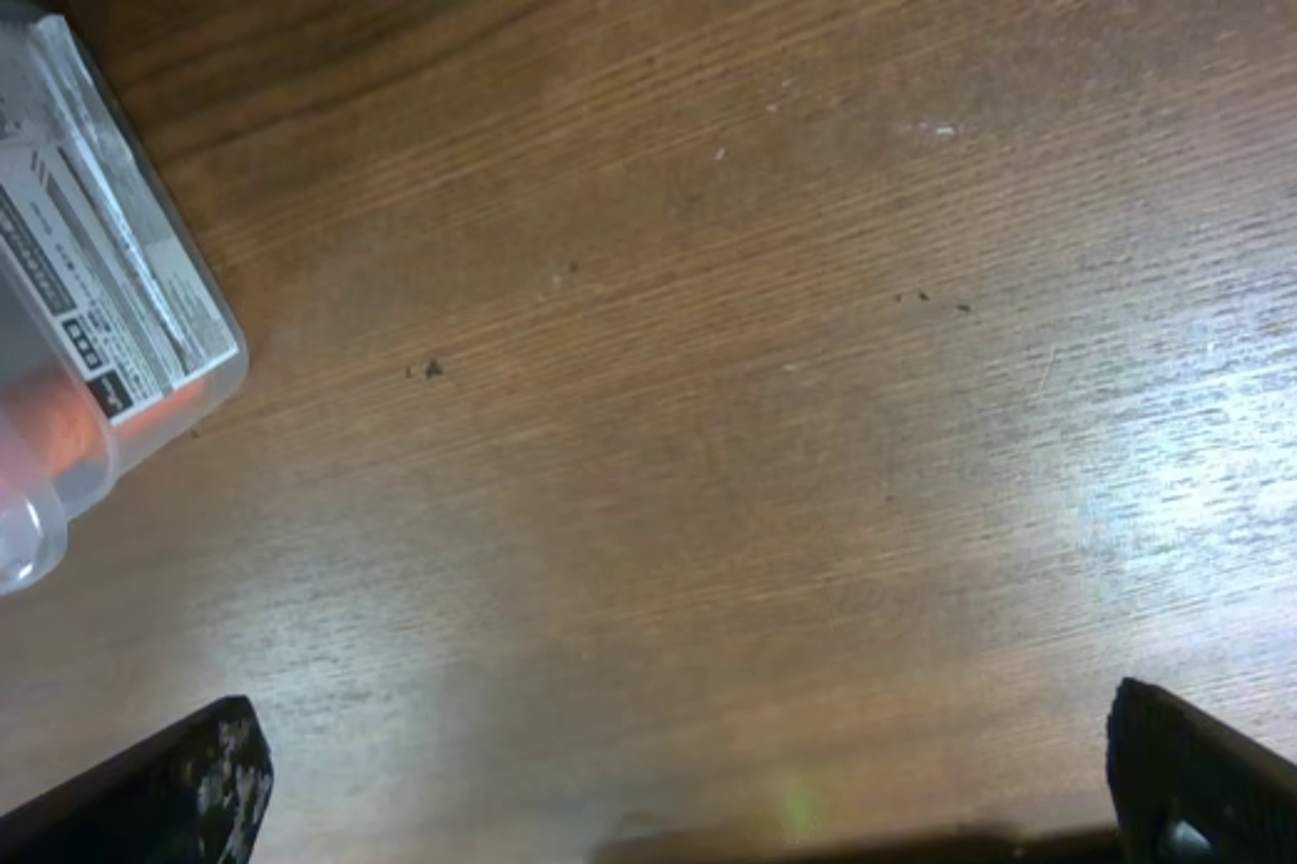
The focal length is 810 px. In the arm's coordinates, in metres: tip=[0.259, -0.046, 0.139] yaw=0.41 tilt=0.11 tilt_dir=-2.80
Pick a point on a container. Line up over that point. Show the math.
Container: at (51, 327)
Spot straight below the gripper: (716, 357)
Offset right in the image ≈ -0.145 m
Offset up in the image ≈ 0.022 m
Image right, in the arm's axes = (cos(yaw), sin(yaw)) = (cos(0.41), sin(0.41)) = (0.917, 0.399)
Image up, in the arm's axes = (-sin(yaw), cos(yaw)) = (-0.399, 0.917)
Move = offset right * image right + offset up * image up = -0.145 * (0.917, 0.399) + 0.022 * (-0.399, 0.917) = (-0.142, -0.038) m
Target = tip + move = (0.259, -0.046) + (-0.142, -0.038) = (0.117, -0.084) m
Distance to move = sqrt((-0.142)^2 + (-0.038)^2) = 0.147 m
Lined up already (within 0.02 m)? 0.147 >= 0.02, so no
